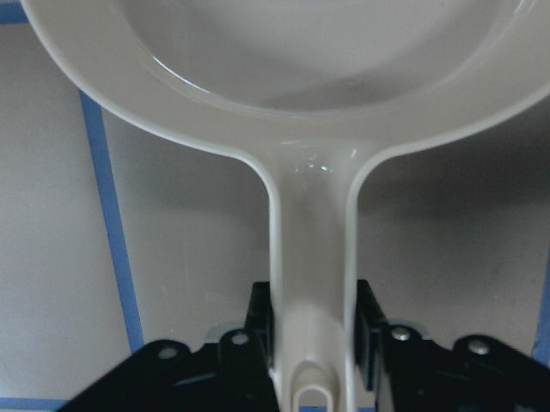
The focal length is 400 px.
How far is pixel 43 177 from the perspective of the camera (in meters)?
0.22

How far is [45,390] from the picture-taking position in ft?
0.86

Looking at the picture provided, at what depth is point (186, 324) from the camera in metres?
0.24

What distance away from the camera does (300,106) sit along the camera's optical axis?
0.19m

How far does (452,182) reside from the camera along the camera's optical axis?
0.20 metres

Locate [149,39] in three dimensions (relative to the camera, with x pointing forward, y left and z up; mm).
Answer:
(185, 61, 76)

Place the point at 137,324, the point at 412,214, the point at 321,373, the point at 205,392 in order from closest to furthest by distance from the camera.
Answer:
the point at 205,392 < the point at 321,373 < the point at 412,214 < the point at 137,324

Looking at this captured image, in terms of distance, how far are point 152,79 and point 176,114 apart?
1.23 inches

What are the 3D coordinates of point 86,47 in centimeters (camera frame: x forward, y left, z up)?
(15.3, 7.5, 6.0)

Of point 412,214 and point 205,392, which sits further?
point 412,214

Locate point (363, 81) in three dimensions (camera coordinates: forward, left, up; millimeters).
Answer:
(186, -38, 57)

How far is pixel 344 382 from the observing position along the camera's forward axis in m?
0.14

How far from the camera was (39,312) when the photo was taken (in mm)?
243

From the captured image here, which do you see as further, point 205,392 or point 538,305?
point 538,305

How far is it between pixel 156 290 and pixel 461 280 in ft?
0.56

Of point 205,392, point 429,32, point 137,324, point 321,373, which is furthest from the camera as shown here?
point 137,324

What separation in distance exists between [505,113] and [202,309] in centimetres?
18.2

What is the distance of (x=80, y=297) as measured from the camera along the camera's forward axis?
238 millimetres

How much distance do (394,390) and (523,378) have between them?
30 millimetres

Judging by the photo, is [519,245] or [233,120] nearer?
[233,120]

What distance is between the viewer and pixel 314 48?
0.18 meters

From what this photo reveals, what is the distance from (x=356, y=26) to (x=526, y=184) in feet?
0.38

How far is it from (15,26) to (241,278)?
0.17 meters
